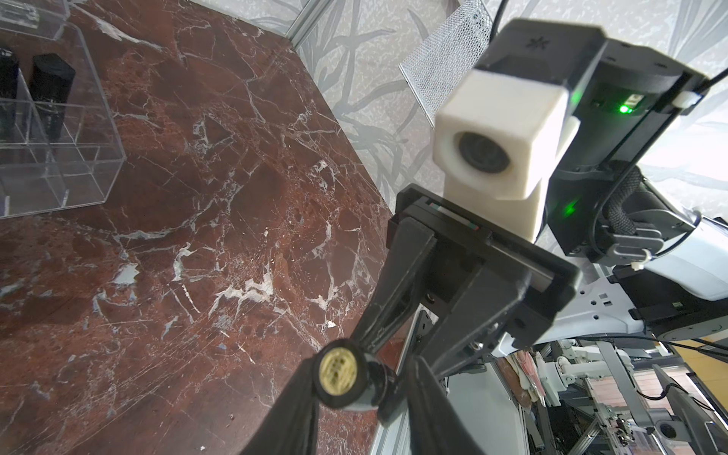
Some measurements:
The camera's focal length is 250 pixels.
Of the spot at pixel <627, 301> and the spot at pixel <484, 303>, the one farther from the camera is the spot at pixel <627, 301>.
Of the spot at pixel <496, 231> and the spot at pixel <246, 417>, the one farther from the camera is the spot at pixel <246, 417>.
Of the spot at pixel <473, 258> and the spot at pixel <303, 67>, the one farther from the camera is the spot at pixel <303, 67>.
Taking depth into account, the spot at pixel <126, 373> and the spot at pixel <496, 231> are 29.1 centimeters apart.
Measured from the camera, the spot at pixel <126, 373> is 20.5 centimeters away.
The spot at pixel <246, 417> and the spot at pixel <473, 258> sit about 27.0 centimeters from each other.
